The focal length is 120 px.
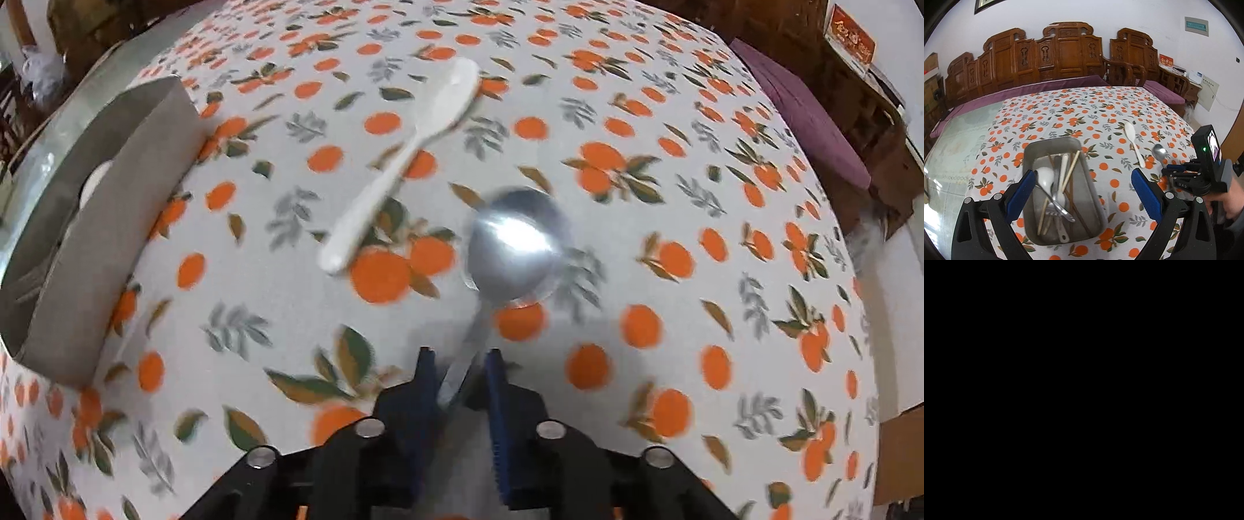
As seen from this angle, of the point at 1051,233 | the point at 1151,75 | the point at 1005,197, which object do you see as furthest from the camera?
the point at 1151,75

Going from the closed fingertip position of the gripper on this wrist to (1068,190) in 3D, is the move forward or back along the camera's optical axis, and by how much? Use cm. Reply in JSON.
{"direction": "forward", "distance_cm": 9.7}

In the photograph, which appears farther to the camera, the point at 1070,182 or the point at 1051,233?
the point at 1070,182

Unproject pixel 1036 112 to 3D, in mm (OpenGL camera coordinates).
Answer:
(-184, 94, -451)

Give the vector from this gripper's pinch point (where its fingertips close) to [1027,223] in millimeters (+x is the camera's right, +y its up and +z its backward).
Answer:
(-86, -99, -9)

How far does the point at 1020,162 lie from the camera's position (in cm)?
27.7

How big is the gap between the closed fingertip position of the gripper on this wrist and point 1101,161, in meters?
0.166

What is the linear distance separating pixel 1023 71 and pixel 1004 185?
118.1 centimetres

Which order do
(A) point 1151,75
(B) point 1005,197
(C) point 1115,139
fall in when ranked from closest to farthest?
(B) point 1005,197, (C) point 1115,139, (A) point 1151,75

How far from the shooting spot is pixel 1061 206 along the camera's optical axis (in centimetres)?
18.2

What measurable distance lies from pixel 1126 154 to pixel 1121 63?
29.58 inches

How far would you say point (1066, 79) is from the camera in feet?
3.602

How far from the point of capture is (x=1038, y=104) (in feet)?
1.646

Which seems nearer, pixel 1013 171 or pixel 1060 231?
pixel 1060 231

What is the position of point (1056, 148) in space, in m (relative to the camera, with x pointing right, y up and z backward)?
(-0.064, -0.030, -0.285)

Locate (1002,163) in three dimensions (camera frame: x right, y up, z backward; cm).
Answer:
(-21.5, -7.3, -27.0)

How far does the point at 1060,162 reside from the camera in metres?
0.273

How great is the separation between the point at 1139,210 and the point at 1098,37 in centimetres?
146.9

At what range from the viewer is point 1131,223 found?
17.5cm

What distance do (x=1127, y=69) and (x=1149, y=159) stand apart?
0.673 m

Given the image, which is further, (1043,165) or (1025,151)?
(1043,165)

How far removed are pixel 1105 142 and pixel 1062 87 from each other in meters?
0.780

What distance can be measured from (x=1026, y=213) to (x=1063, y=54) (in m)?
1.298

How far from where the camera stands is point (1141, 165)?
0.882ft

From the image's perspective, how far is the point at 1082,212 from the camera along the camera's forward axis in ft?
0.646

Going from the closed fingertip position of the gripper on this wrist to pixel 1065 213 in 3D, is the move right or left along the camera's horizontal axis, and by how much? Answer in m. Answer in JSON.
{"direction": "left", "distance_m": 0.030}

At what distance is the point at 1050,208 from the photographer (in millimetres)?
181
